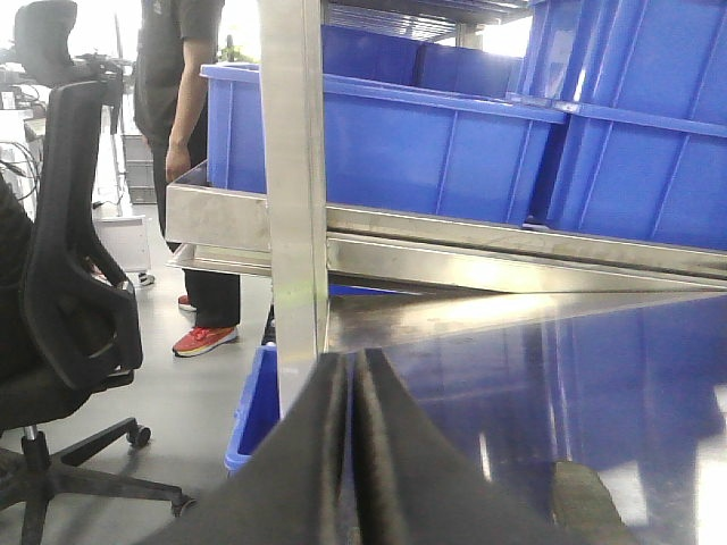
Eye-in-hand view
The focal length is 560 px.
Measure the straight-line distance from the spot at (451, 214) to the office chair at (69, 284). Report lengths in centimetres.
~74.5 centimeters

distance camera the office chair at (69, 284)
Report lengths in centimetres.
~107.4 centimeters

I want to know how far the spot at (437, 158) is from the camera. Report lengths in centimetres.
~75.0 centimeters

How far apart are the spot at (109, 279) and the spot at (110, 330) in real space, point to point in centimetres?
~11.6 centimeters

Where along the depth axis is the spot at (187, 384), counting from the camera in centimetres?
~192.4 centimeters

